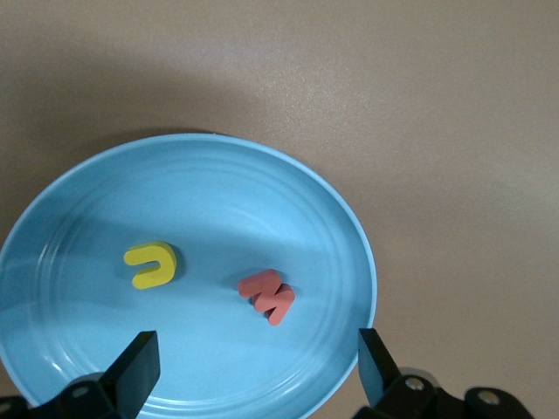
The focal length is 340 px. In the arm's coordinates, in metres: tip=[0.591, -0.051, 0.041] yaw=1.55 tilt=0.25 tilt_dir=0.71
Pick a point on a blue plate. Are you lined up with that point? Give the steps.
Blue plate: pixel (239, 209)
Where the gripper would land: (252, 296)
Gap right in the image ≈ -0.004 m
Gap up in the image ≈ 0.051 m
Image right, in the arm's axes = (cos(yaw), sin(yaw)) = (cos(1.55), sin(1.55)) = (0.021, 1.000)
Image up, in the arm's axes = (-sin(yaw), cos(yaw)) = (-1.000, 0.021)
Move = gap right × image right + gap up × image up = -0.004 × (0.021, 1.000) + 0.051 × (-1.000, 0.021) = (-0.051, -0.003) m
Goal = tip + move = (0.591, -0.051) + (-0.051, -0.003) = (0.540, -0.054) m
Length of the move = √((-0.051)² + (-0.003)²) = 0.051 m
Lined up (within 0.02 m)? 0.051 ≥ 0.02, so no
